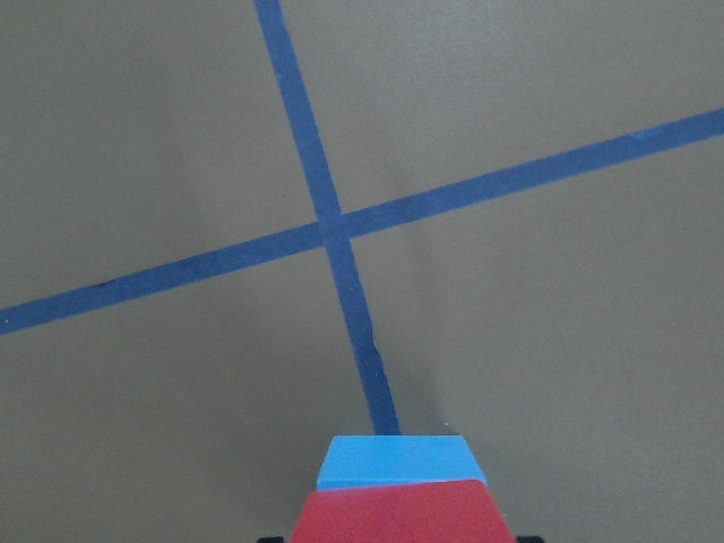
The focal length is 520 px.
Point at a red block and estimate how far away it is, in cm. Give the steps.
Pixel: (456, 511)
Edges: (302, 511), (499, 511)
Size in the image = 499 − 302 = 197 px
Physical size ≈ 5.1 cm
Distance from the camera = focal length × physical size / size in the image = 520 × 5.1 / 197 = 13.5 cm
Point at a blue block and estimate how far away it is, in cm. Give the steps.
Pixel: (360, 460)
Edges: (324, 463), (473, 456)
Size in the image = √((473 − 324)² + (463 − 456)²) = 149 px
Physical size ≈ 5.0 cm
Distance from the camera = focal length × physical size / size in the image = 520 × 5.0 / 149 = 17.4 cm
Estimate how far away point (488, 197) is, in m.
0.206
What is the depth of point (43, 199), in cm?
21.4
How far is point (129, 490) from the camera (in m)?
0.209
